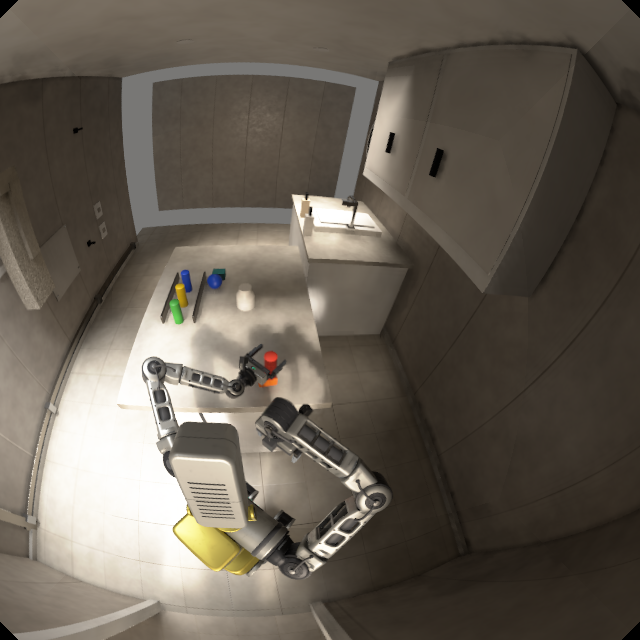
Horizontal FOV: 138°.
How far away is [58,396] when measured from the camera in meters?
1.47

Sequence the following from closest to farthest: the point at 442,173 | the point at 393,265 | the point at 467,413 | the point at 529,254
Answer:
the point at 529,254
the point at 442,173
the point at 467,413
the point at 393,265

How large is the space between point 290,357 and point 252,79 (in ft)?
14.87

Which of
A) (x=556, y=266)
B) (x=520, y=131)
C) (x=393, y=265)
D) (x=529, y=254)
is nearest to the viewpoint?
(x=520, y=131)

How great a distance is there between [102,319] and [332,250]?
2554 millimetres

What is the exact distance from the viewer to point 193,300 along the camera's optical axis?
138.8 centimetres

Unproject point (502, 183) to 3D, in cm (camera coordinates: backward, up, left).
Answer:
(-76.5, 53.2, -71.1)

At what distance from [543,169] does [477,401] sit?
137.7 centimetres

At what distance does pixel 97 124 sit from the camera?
1587 mm

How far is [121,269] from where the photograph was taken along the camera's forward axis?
9.258 feet

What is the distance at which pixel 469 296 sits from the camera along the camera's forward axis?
1.54 metres

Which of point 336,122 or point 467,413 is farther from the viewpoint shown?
point 336,122

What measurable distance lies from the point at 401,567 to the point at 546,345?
165.3 cm

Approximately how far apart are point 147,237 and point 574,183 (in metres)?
4.83

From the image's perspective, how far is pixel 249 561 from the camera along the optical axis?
629 mm

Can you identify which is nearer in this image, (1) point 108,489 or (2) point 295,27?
(2) point 295,27

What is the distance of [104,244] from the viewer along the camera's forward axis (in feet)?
7.81

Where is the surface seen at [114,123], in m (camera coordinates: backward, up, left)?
(-1.898, 2.411, 2.522)

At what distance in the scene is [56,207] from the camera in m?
1.38

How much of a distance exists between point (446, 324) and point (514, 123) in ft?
4.66

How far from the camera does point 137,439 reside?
152.5 cm

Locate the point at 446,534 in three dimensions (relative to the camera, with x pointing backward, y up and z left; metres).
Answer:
(-1.341, -1.579, -0.931)

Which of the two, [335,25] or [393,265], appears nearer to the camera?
[335,25]
